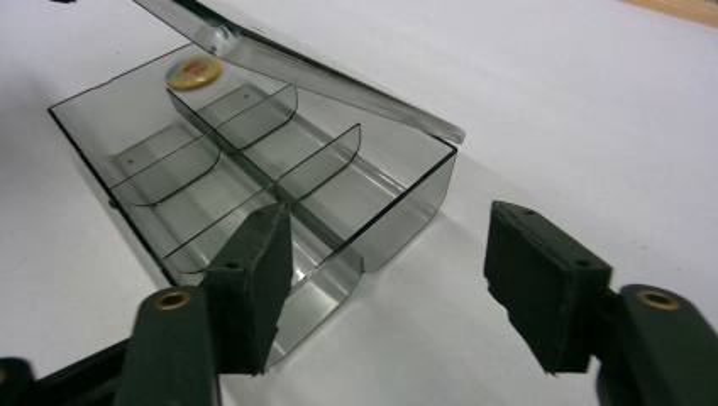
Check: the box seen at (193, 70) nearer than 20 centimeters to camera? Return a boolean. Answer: False
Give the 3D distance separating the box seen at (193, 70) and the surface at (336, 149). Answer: Approximately 161 millimeters
